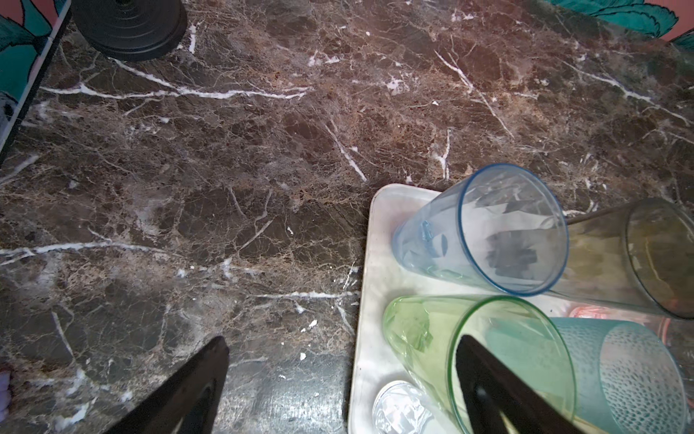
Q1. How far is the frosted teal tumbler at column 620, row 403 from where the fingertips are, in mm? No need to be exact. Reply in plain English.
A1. Straight-line range from the fingertips to the frosted teal tumbler at column 620, row 403: 223 millimetres.

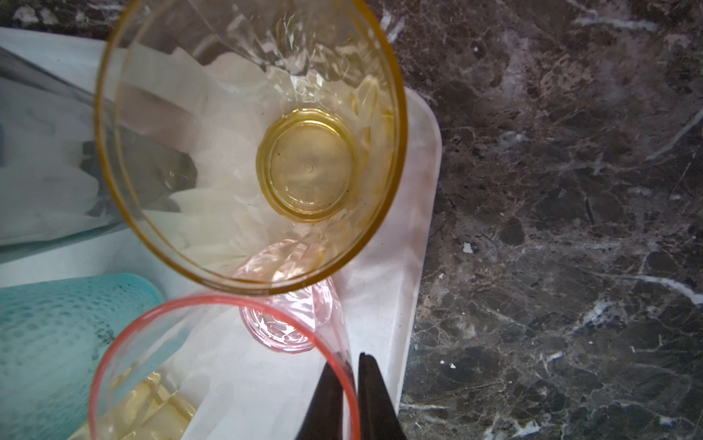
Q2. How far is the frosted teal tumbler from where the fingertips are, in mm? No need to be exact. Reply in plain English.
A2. Straight-line range from the fingertips to the frosted teal tumbler: 128 millimetres.

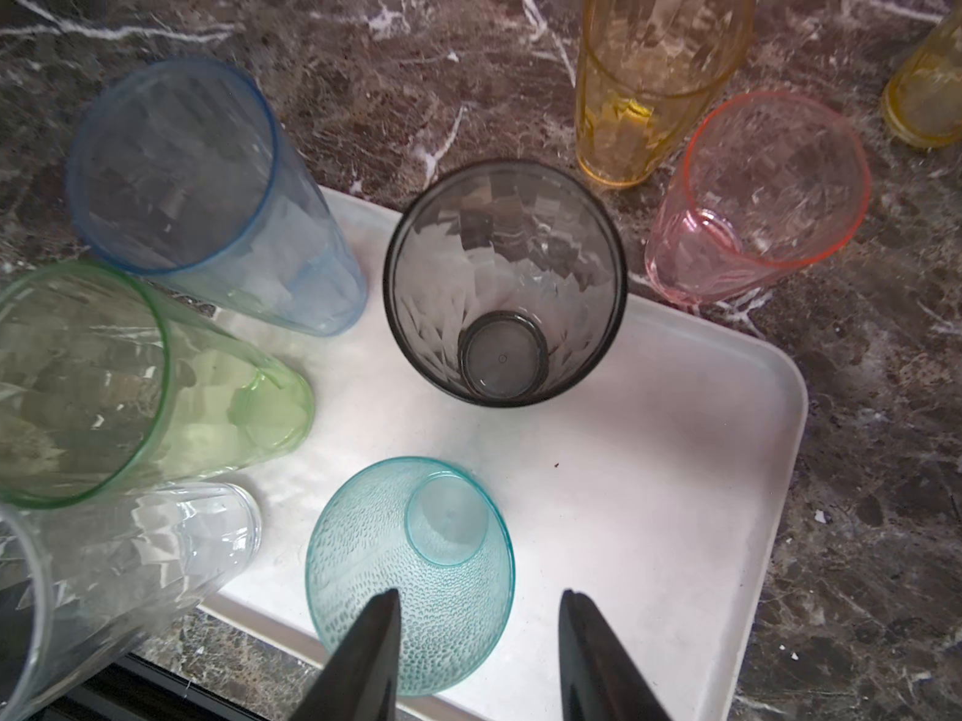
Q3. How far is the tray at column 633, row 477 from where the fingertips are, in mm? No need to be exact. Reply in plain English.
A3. Straight-line range from the fingertips to the tray: 196 millimetres.

